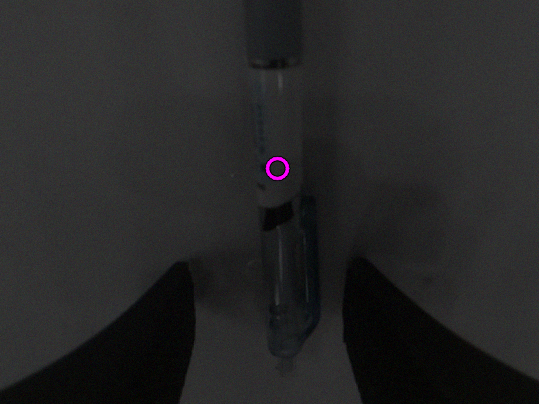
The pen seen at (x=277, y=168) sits 3.8 cm from the gripper's fingertips.
